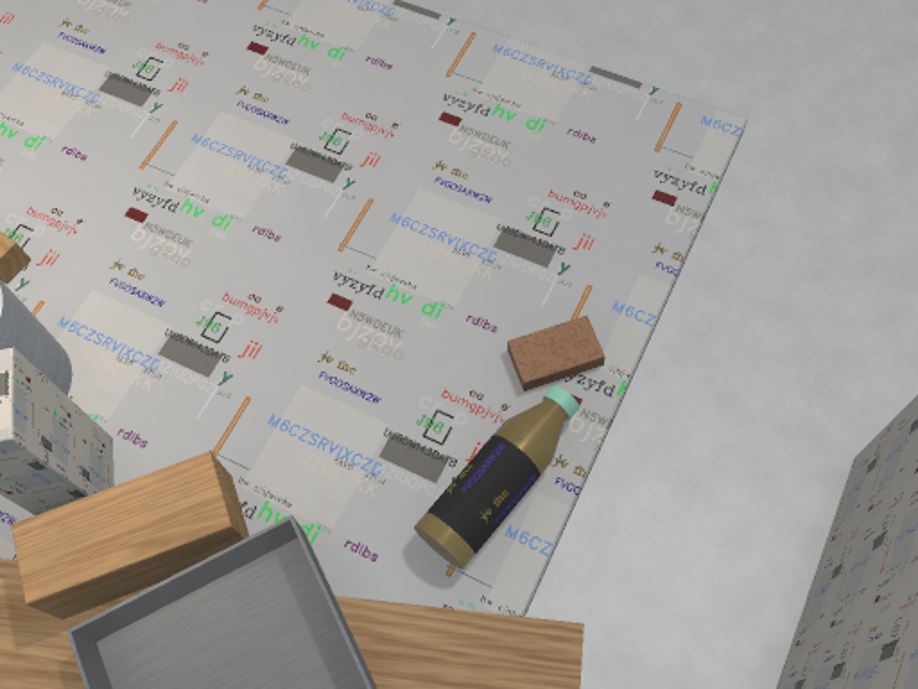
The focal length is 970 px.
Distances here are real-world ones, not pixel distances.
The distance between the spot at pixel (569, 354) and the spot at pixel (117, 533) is 40.2 cm.
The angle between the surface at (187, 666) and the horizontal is 0 deg.
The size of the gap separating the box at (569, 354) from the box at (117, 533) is 26.5 cm.
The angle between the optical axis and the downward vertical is 25 deg.
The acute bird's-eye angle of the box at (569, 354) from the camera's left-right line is 19 deg.
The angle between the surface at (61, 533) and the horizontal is 0 deg.
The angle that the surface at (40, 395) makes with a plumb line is 0 deg.
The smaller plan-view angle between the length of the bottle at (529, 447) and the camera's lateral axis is 50 deg.
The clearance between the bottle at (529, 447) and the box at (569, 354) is 1.5 cm.
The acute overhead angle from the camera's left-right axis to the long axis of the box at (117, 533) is 21 deg.
